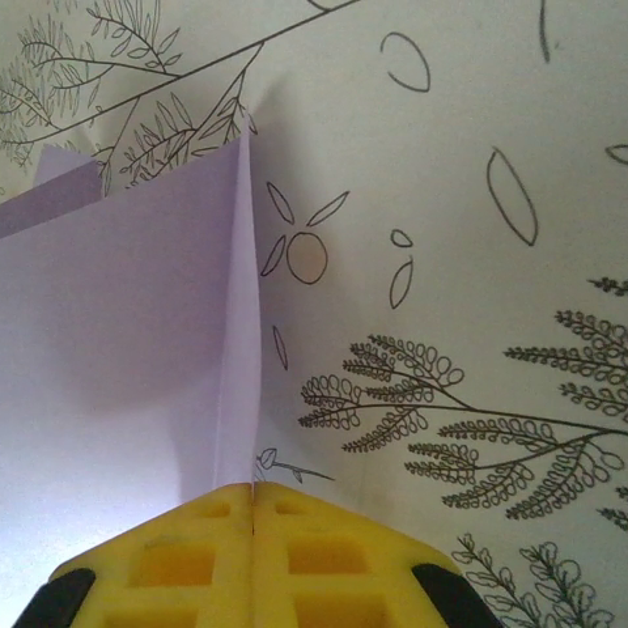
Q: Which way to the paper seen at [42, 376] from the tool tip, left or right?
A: left
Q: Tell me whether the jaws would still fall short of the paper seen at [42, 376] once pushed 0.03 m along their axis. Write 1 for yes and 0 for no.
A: 0
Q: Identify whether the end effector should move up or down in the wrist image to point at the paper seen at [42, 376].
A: up
